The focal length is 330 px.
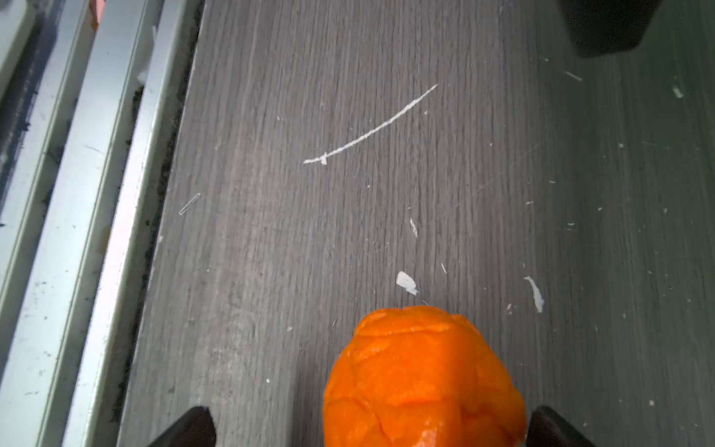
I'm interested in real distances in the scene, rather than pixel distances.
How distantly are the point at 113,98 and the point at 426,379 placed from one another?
0.19 metres

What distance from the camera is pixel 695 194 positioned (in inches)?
6.21

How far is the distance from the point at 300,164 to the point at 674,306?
0.19 m

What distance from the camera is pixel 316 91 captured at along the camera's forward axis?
0.18m

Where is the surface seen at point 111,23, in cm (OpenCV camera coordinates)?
(-12.9, -9.8, 18.6)

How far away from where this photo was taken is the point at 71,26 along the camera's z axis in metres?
0.18

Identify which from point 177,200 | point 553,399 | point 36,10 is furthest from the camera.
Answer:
point 36,10

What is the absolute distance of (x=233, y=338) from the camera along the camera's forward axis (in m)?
0.15

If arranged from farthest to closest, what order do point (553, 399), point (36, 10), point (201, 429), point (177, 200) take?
point (36, 10) > point (177, 200) > point (553, 399) > point (201, 429)

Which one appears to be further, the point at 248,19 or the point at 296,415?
the point at 248,19

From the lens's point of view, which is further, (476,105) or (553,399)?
(476,105)

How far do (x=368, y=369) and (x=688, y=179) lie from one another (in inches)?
7.40

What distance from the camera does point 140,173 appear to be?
16.6 cm

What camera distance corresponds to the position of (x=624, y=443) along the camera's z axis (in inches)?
5.24

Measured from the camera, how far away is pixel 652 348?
142mm

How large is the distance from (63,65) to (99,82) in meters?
0.02

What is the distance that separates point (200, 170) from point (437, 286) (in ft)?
0.41

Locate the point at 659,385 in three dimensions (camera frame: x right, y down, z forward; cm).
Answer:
(13.5, 6.7, 13.8)

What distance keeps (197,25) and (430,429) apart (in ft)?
0.70

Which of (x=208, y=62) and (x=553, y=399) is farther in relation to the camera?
(x=208, y=62)

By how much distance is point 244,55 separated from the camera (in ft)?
0.60

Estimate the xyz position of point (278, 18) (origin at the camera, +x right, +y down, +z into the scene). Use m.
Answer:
(-0.043, -0.105, 0.187)

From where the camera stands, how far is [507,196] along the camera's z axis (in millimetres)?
160
